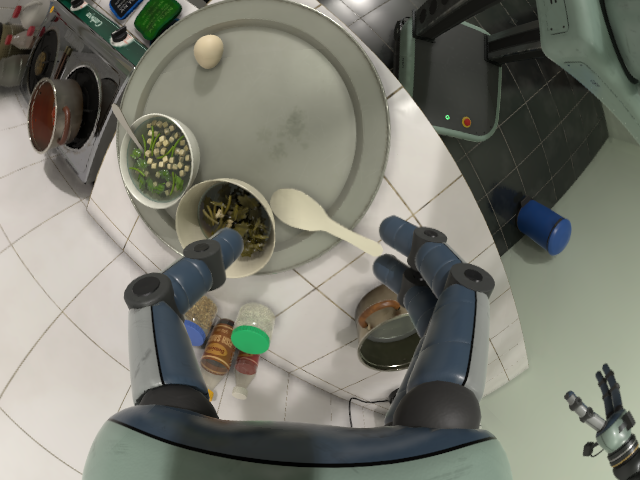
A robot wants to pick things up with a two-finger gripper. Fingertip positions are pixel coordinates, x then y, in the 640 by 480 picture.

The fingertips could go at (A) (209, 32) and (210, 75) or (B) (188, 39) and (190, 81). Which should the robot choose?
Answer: A

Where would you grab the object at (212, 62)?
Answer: [[199, 71], [225, 34]]

